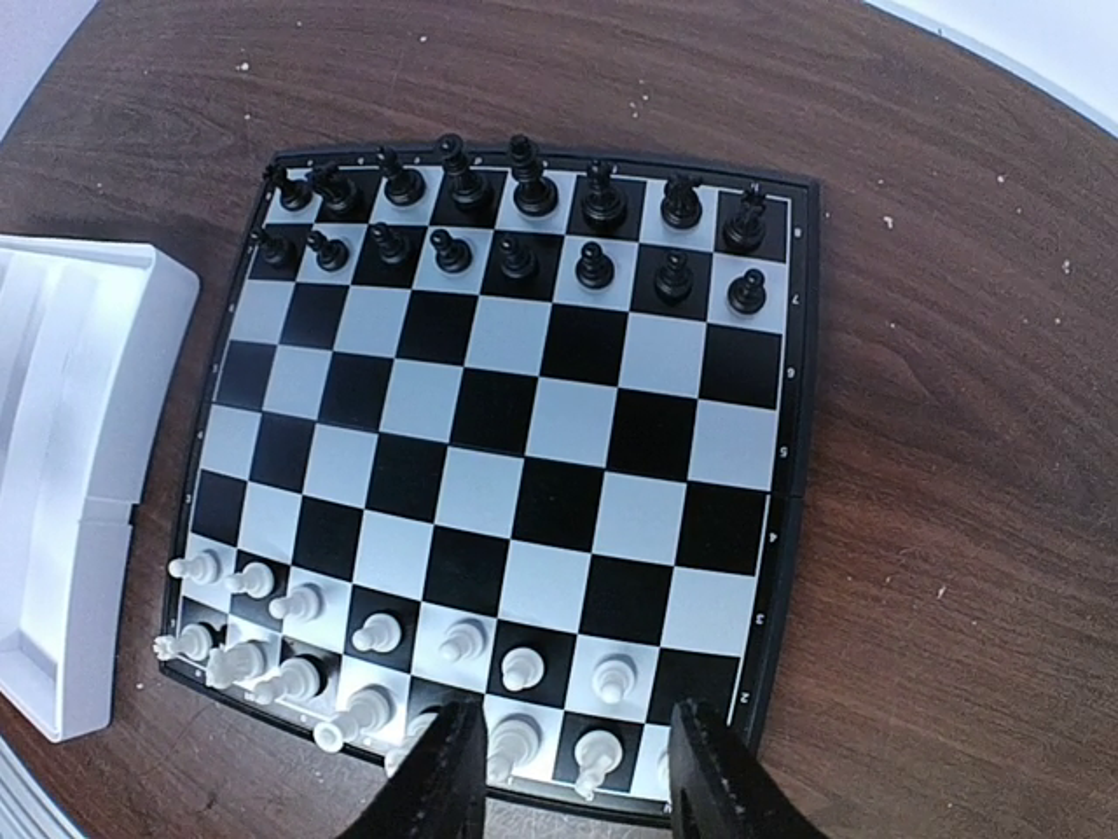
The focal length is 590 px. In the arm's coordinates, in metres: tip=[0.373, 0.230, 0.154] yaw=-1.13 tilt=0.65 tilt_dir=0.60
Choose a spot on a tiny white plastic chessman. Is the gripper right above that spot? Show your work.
Tiny white plastic chessman: at (600, 752)
Spot straight below the gripper: (617, 634)
Error right in the picture: about -0.006 m
Error up in the picture: about -0.046 m
Picture right, in the arm's axes = (cos(yaw), sin(yaw)) = (cos(-1.13), sin(-1.13)) = (0.427, -0.904)
Picture up, in the arm's axes = (-sin(yaw), cos(yaw)) = (0.904, 0.427)
Move = error right * picture right + error up * picture up = -0.006 * (0.427, -0.904) + (-0.046) * (0.904, 0.427) = (-0.044, -0.014) m
Goal = tip + move = (0.373, 0.230) + (-0.044, -0.014) = (0.329, 0.216) m
Length of the move = sqrt((-0.044)^2 + (-0.014)^2) = 0.046 m
Lined up (within 0.02 m)? 0.046 >= 0.02, so no
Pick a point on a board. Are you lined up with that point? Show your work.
Board: at (561, 464)
Spot straight below the gripper: (617, 634)
Error right in the picture: about -0.020 m
Error up in the picture: about 0.066 m
Picture right, in the arm's axes = (cos(yaw), sin(yaw)) = (cos(-1.13), sin(-1.13)) = (0.427, -0.904)
Picture up, in the arm's axes = (-sin(yaw), cos(yaw)) = (0.904, 0.427)
Move = error right * picture right + error up * picture up = -0.020 * (0.427, -0.904) + 0.066 * (0.904, 0.427) = (0.051, 0.046) m
Goal = tip + move = (0.373, 0.230) + (0.051, 0.046) = (0.424, 0.276) m
Length of the move = sqrt(0.051^2 + 0.046^2) = 0.069 m
Lined up (within 0.02 m)? 0.069 >= 0.02, so no
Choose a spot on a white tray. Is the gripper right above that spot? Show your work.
White tray: at (95, 313)
Spot straight below the gripper: (617, 634)
Error right in the picture: about -0.320 m
Error up in the picture: about 0.164 m
Picture right, in the arm's axes = (cos(yaw), sin(yaw)) = (cos(-1.13), sin(-1.13)) = (0.427, -0.904)
Picture up, in the arm's axes = (-sin(yaw), cos(yaw)) = (0.904, 0.427)
Move = error right * picture right + error up * picture up = -0.320 * (0.427, -0.904) + 0.164 * (0.904, 0.427) = (0.012, 0.359) m
Goal = tip + move = (0.373, 0.230) + (0.012, 0.359) = (0.385, 0.589) m
Length of the move = sqrt(0.012^2 + 0.359^2) = 0.359 m
Lined up (within 0.02 m)? 0.359 >= 0.02, so no
